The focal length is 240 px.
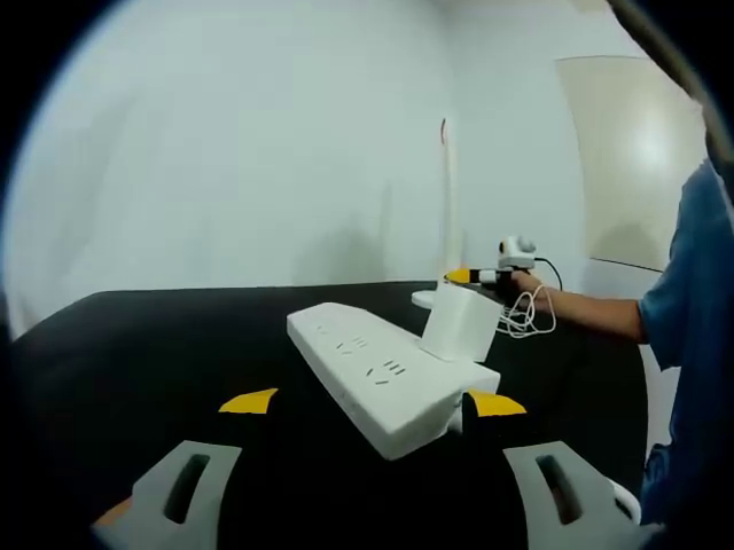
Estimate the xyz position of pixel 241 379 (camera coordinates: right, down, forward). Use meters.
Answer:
(-0.117, 0.090, 0.177)

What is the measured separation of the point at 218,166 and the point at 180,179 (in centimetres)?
10.2

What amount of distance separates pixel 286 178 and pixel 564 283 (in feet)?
2.832

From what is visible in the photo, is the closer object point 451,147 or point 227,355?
point 227,355

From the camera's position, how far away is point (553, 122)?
51.5 centimetres

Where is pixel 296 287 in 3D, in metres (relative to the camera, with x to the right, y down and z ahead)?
(-0.203, 0.026, 0.614)

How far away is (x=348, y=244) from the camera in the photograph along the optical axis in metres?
0.681

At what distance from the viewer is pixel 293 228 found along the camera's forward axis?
1.919 ft

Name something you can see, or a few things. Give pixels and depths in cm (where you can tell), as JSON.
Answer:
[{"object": "white desk lamp", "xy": [449, 195], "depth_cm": 50.7}, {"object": "white block plug", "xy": [461, 321], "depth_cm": 16.9}, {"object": "white power strip", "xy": [377, 372], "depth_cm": 15.3}, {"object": "black table", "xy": [138, 355]}]

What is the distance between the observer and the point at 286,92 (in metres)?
0.484

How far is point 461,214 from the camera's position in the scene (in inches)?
36.14

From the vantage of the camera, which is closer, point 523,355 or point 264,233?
point 523,355

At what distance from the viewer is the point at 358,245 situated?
0.700 meters

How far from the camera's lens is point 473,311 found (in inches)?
6.80

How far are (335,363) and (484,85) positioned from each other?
1.128 metres

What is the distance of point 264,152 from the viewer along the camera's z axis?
50.1cm

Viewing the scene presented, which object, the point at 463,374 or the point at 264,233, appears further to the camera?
the point at 264,233
